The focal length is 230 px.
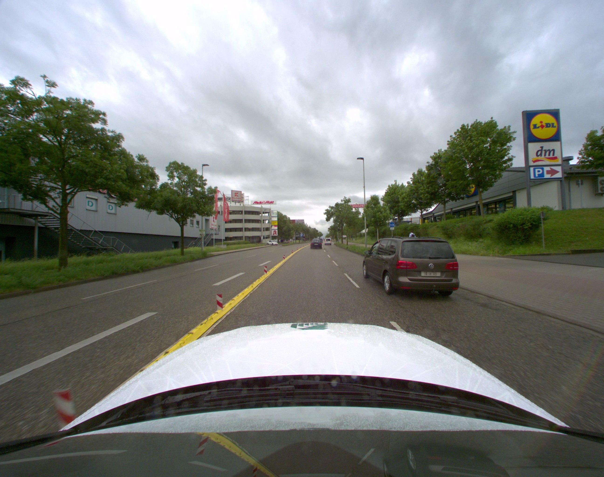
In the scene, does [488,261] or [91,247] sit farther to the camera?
[91,247]

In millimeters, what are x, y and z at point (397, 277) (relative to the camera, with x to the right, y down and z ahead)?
(2182, 941, 5411)

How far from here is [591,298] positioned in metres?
5.28

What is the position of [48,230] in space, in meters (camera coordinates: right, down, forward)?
(-25.12, -0.65, 22.03)

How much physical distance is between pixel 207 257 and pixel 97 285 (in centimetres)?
1522

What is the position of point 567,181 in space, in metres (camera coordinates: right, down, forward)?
(24.98, -5.27, 21.58)

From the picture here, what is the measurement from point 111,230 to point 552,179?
153ft

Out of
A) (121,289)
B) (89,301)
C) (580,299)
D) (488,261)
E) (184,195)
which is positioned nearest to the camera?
(580,299)

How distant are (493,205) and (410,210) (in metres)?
11.7

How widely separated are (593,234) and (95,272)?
28.5 meters

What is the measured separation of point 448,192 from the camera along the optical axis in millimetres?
29371

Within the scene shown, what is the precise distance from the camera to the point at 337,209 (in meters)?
47.3

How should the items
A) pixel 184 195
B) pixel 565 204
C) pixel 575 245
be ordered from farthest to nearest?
1. pixel 565 204
2. pixel 184 195
3. pixel 575 245

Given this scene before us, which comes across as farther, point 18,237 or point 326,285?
point 18,237

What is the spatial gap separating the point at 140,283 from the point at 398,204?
45.8 m

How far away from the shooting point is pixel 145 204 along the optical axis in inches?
752

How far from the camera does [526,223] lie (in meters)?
14.3

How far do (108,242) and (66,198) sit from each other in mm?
22096

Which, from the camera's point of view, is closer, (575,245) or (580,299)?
(580,299)

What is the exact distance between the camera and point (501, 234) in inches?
641

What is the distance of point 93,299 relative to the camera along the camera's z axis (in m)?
6.42

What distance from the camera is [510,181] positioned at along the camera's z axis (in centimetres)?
2736

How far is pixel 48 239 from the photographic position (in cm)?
2208
